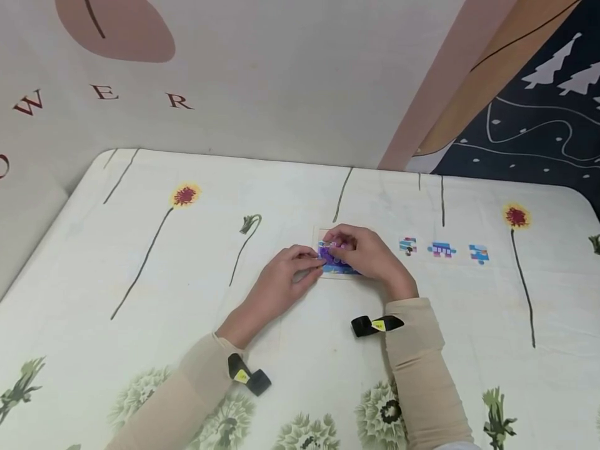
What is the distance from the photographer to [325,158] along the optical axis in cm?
57.9

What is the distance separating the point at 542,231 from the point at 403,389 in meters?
0.410

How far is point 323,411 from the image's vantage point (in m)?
0.388

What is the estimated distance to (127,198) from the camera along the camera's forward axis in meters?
0.561

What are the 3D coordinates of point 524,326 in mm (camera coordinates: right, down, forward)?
(344, 173, 441)

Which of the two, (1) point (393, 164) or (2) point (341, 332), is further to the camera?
(1) point (393, 164)

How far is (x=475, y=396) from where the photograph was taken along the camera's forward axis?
393mm

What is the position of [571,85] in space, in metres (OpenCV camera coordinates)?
(0.386, -0.220, 0.406)

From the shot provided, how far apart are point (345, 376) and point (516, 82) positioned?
0.510 m

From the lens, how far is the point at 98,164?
605mm

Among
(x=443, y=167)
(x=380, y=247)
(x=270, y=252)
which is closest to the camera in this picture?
(x=380, y=247)

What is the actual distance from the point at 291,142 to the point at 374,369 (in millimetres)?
433

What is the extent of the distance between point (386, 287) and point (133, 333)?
37.6cm

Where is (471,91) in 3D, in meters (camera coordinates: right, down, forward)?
(0.247, -0.214, 0.417)

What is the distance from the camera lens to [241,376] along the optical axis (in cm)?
36.8

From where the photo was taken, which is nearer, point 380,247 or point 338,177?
point 380,247

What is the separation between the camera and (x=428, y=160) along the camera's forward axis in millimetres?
560

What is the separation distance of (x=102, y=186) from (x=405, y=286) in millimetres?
576

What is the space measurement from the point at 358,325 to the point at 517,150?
1.458 feet

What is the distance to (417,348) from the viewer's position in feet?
1.187

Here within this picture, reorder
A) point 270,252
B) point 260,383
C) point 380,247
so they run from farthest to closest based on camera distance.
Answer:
1. point 270,252
2. point 380,247
3. point 260,383

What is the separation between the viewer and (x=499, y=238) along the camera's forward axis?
0.520m

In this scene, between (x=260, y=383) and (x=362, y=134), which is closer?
(x=260, y=383)
